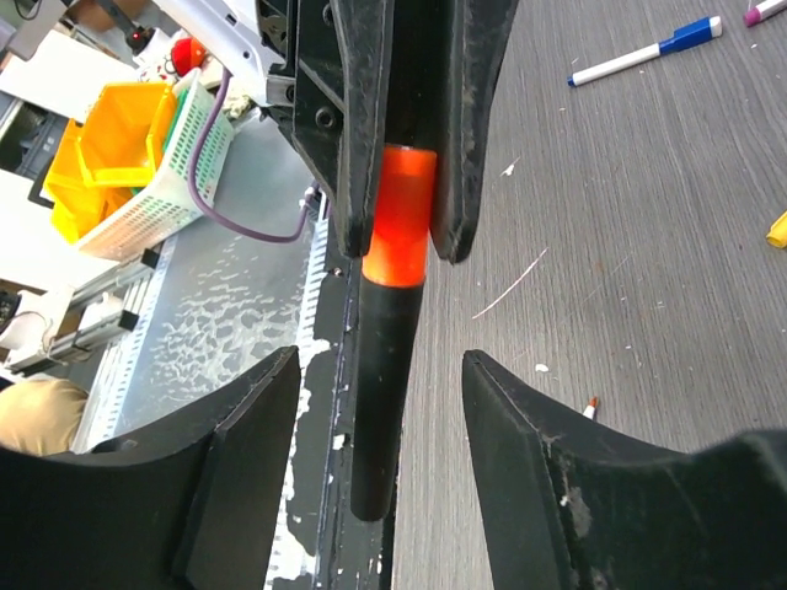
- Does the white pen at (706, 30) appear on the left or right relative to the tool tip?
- It's right for the white pen at (706, 30).
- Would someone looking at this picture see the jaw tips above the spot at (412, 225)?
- No.
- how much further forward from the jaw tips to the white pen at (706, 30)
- Estimated 303 millimetres.
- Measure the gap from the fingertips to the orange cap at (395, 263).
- The fingertips are 43 millimetres from the orange cap at (395, 263).
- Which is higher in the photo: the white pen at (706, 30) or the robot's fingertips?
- The white pen at (706, 30) is higher in the photo.
